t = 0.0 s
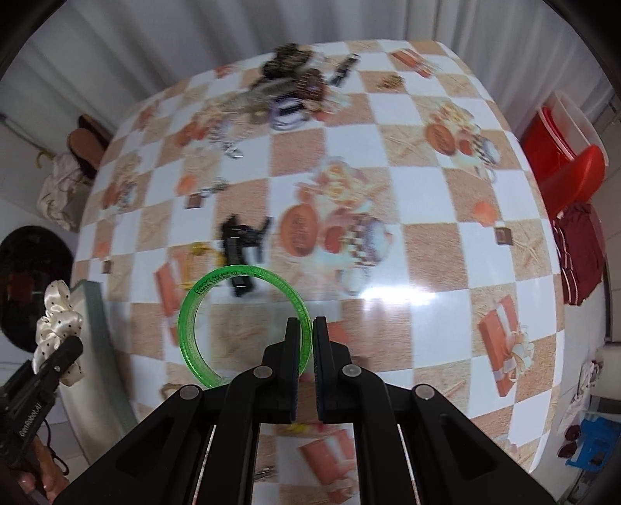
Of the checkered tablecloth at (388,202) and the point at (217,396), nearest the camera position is the point at (217,396).
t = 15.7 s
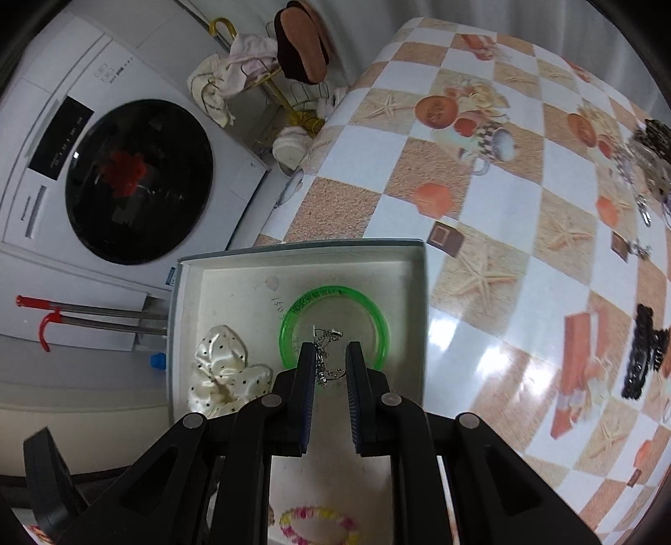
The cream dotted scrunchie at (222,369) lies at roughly 18.0 cm from the camera.
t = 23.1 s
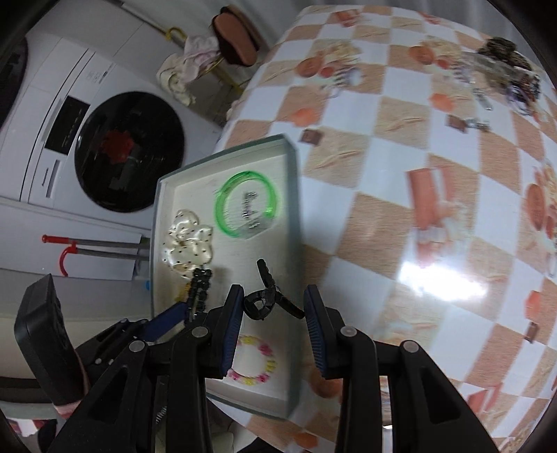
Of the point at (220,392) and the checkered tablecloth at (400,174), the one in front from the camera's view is the checkered tablecloth at (400,174).
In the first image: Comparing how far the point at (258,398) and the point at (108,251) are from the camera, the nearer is the point at (258,398).
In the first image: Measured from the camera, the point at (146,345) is 23.0 cm away.
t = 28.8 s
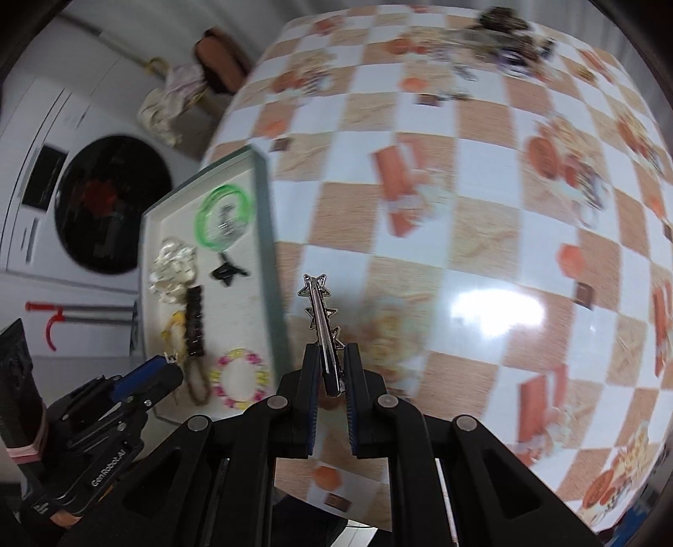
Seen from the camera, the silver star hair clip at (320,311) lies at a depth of 13.2 cm.
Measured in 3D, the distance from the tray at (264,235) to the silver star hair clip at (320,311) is 13.7 cm.
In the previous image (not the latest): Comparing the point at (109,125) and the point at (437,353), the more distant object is the point at (109,125).
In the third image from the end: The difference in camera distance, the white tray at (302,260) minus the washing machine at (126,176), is -29.2 cm.
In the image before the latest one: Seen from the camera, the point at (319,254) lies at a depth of 20.5 cm.
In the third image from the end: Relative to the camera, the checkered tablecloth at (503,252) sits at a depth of 15.4 cm.
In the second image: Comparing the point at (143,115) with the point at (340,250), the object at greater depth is the point at (143,115).
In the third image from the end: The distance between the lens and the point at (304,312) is 19.1 cm.
